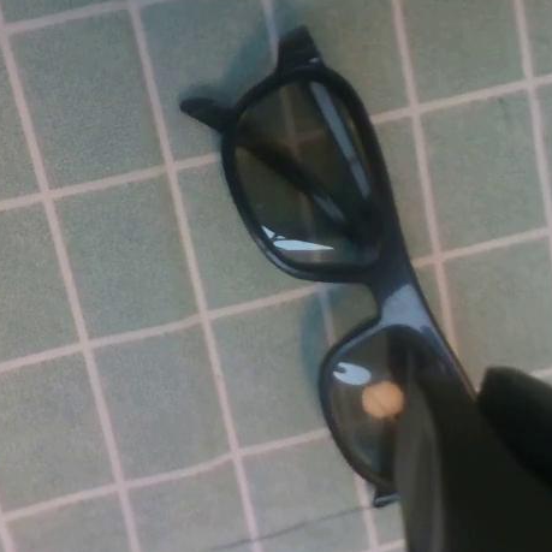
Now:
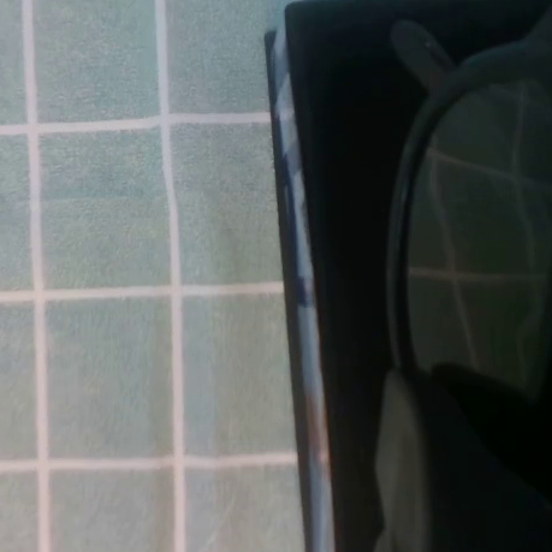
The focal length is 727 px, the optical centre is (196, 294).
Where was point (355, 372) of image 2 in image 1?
out of view
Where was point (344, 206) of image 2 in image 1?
out of view
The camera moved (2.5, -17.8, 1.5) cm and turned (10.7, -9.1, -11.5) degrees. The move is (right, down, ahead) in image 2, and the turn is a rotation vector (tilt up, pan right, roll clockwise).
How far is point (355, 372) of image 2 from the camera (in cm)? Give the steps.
Match in image 1: out of view, so can't triangulate
Depth ≈ 21.1 cm
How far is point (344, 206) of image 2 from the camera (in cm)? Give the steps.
Match in image 1: out of view, so can't triangulate
Depth ≈ 21.5 cm
